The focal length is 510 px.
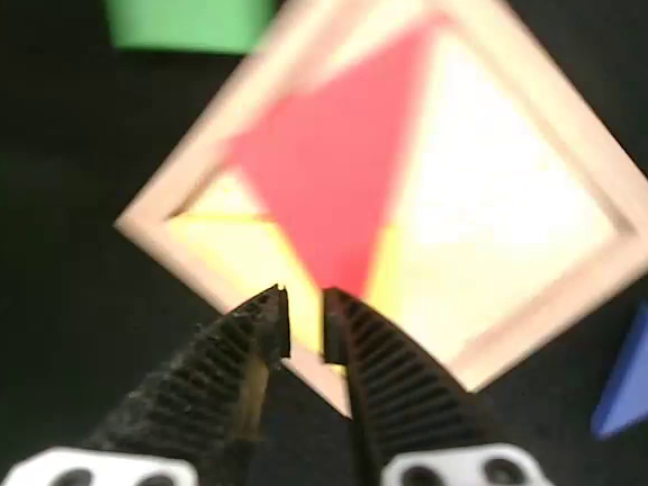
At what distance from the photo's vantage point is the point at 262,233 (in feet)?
0.53

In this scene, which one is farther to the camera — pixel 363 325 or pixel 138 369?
pixel 138 369

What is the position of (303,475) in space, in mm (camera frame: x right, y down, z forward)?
(-8, 89, 198)

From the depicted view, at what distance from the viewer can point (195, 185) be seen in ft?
0.51

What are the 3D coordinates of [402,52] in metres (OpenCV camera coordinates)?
(0.022, -0.053, 0.142)

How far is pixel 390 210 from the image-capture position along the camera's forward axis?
6.25 inches

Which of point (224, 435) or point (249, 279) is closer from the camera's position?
point (224, 435)

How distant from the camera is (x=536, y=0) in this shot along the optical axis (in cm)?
14.0

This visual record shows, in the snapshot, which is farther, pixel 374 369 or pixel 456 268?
pixel 456 268

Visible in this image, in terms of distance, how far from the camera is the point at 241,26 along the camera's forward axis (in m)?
0.14

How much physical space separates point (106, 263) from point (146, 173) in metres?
0.03

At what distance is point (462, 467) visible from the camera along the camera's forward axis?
2.99 inches

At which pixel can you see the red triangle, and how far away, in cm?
[332,164], 15.3 cm

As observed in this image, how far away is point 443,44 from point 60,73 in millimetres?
108

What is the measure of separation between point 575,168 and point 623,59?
3.3 cm

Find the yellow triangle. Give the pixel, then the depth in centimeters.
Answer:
(236,255), 16.3 centimeters

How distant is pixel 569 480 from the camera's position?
200 mm

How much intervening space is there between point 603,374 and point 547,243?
58 mm

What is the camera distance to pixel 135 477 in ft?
0.24

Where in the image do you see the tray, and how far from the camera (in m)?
(557,142), 0.151 m
